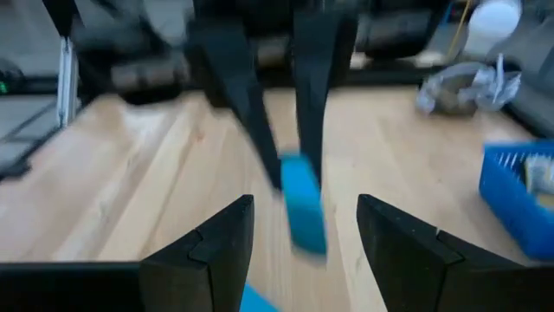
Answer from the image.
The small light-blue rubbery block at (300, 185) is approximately 1.1 cm in width.
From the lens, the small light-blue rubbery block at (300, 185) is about 9.2 cm away.
